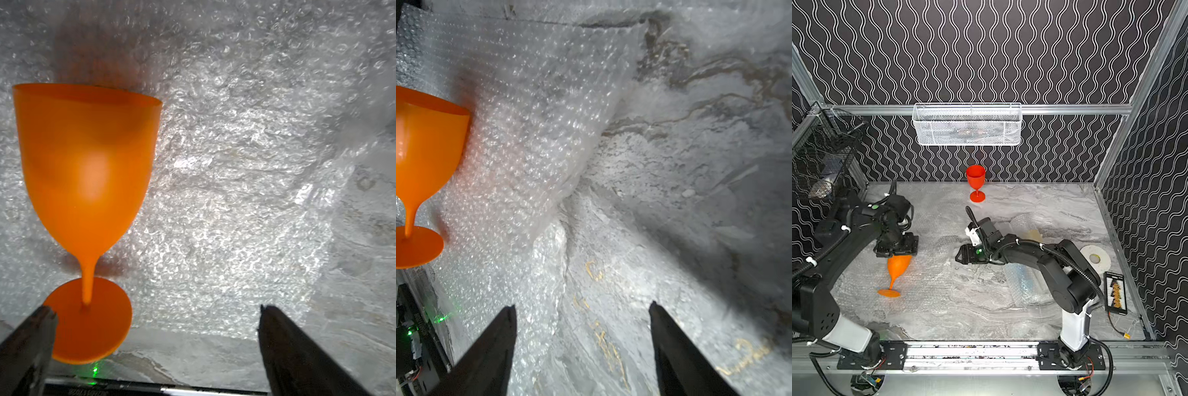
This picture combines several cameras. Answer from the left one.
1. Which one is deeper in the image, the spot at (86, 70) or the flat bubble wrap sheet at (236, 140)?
flat bubble wrap sheet at (236, 140)
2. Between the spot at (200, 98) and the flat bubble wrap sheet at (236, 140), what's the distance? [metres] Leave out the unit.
0.041
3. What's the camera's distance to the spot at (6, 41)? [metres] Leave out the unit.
0.158
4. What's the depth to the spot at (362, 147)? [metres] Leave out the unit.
0.220
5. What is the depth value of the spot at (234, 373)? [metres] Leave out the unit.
0.313
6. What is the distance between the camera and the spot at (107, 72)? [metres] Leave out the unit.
0.175
